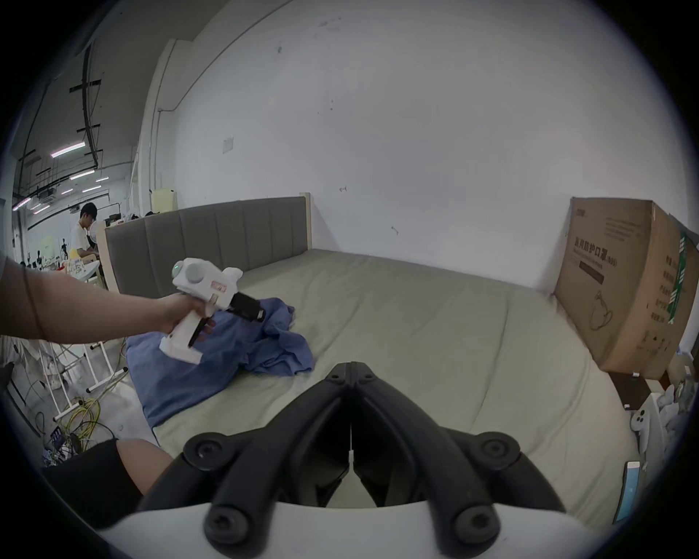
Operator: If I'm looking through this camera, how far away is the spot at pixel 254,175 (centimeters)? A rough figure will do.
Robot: 152
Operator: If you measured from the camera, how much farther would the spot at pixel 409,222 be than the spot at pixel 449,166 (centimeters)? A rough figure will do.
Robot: 20
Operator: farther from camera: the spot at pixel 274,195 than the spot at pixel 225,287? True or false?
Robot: true
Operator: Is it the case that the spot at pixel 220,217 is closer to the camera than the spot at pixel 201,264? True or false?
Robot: false
